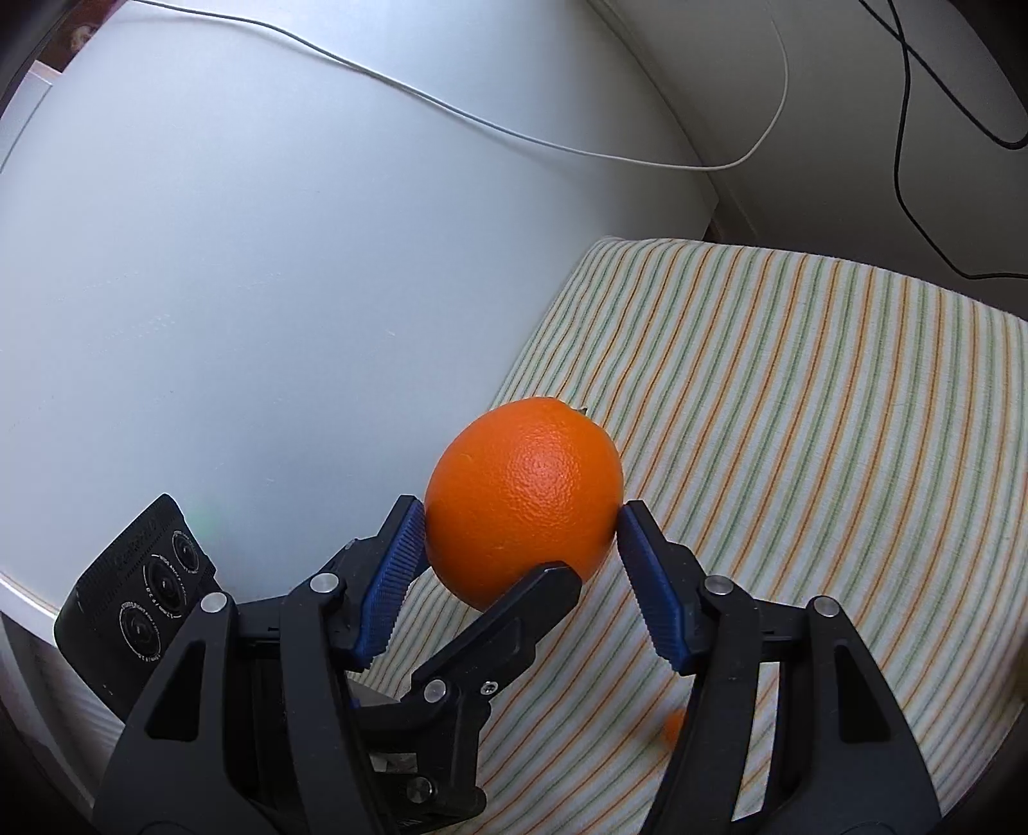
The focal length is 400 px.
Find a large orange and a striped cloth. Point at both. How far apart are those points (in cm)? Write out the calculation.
Large orange: pixel (526, 488), depth ≈ 10.2 cm
Striped cloth: pixel (811, 421), depth ≈ 11.9 cm
Difference in the image plane ≈ 11.0 cm
Depth difference = 11.9 - 10.2 = 1.7 cm
Straight-line distance = √(difference in the image plane² + depth difference²) = √(11.0² + 1.7²) = 11.1 cm
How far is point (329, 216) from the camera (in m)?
0.161
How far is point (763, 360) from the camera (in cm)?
14.2
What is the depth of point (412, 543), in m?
0.103
